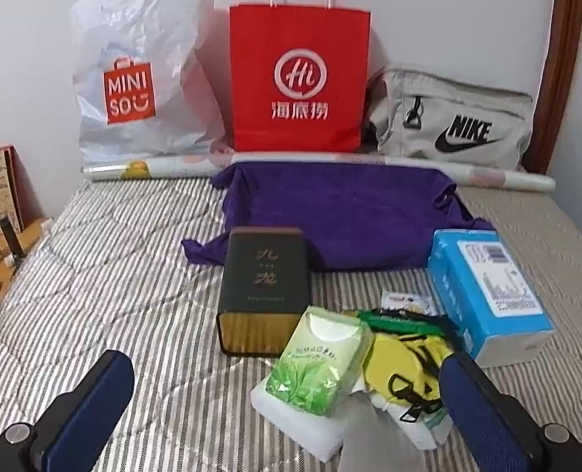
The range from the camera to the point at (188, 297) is 386mm.
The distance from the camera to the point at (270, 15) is 509mm.
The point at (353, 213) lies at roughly 516mm from the camera.
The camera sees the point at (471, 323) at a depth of 313mm.
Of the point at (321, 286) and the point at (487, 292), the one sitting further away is the point at (321, 286).
